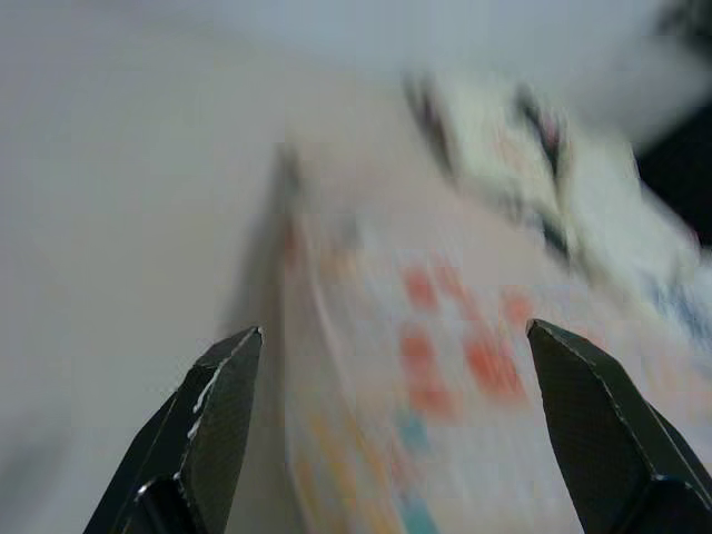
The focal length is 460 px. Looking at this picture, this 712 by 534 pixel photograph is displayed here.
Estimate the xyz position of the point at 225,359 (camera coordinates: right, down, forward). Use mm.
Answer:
(-27, 19, 91)

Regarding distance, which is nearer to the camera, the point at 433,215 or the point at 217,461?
the point at 217,461

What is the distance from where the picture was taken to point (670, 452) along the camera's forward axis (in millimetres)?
69

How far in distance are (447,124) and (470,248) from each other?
0.449 meters

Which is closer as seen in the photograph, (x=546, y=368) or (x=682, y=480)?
(x=682, y=480)

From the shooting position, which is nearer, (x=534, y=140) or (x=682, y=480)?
(x=682, y=480)

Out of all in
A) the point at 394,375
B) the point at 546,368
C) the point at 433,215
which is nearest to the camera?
the point at 546,368

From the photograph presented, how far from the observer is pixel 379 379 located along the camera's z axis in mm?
331

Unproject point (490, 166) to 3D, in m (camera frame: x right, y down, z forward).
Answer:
(0.230, -0.176, 0.796)

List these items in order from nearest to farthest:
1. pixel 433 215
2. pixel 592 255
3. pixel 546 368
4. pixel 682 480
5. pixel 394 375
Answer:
1. pixel 682 480
2. pixel 546 368
3. pixel 394 375
4. pixel 433 215
5. pixel 592 255

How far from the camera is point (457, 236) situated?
1.540ft

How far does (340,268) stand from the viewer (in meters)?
0.373

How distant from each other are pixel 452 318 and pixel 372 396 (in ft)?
0.382

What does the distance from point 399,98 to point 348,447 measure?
0.723 m

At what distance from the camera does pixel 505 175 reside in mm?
782

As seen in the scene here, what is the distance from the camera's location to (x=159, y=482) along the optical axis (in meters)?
0.065

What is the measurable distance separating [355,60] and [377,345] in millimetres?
681

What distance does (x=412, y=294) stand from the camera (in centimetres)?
39.0

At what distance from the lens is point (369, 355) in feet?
1.108

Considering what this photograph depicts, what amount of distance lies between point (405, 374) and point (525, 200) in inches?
20.84

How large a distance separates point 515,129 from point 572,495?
0.881 metres

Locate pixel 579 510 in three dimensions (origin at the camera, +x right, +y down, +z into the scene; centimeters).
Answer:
(4.3, 4.7, 8.7)

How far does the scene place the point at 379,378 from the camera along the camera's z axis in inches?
13.05
